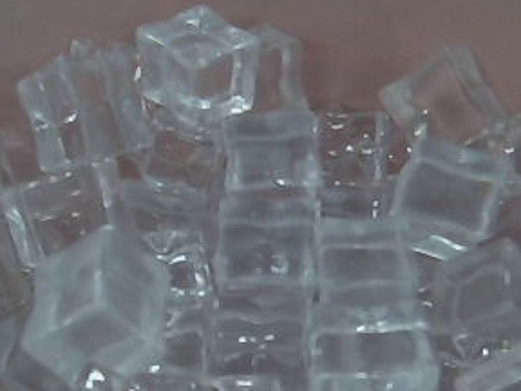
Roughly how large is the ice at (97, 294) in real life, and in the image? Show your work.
Real span ≈ 2.8 cm
Edge pixels: (90, 363), (105, 226)
Apparent span = √((105 - 90)² + (363 - 226)²) = 138 px
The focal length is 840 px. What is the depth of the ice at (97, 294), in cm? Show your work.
Depth = focal length × real span / apparent span = 840 × 2.8 / 138 = 17.0 cm
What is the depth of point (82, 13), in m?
0.220
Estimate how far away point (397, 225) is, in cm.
19.1
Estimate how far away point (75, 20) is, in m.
0.219
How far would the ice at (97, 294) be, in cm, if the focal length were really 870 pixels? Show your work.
Depth = focal length × real span / apparent span = 870 × 2.8 / 138 = 17.7 cm
